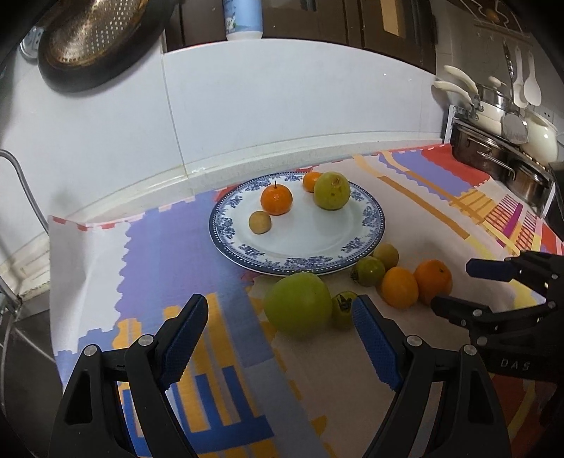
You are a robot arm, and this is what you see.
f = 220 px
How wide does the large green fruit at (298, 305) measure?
4.7 cm

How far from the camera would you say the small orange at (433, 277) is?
15.1 cm

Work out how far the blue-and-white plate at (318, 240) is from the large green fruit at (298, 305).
11.6 cm

